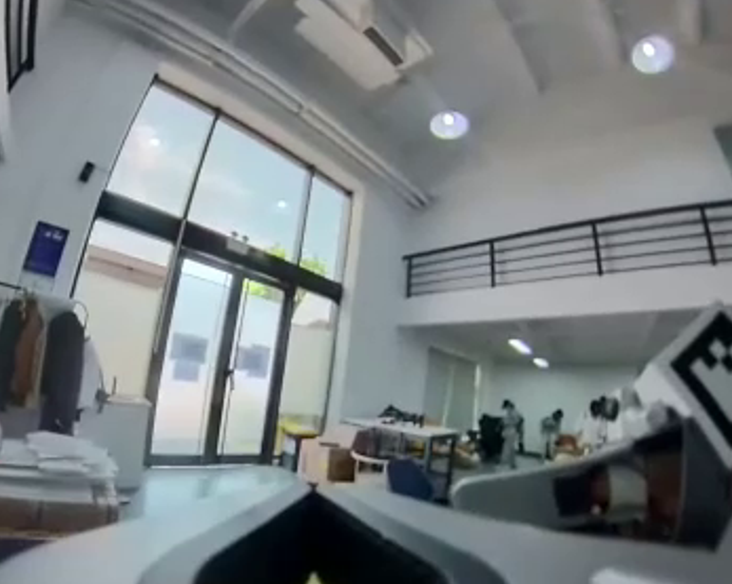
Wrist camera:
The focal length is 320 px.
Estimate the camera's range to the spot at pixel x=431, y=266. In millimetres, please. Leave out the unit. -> 5650
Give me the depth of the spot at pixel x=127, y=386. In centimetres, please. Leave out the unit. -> 244.7
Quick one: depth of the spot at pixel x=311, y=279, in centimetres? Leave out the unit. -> 449.0
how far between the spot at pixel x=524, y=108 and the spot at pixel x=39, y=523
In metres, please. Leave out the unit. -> 7.471
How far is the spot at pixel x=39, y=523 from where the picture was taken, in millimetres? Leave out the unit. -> 826
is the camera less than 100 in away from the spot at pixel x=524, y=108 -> No
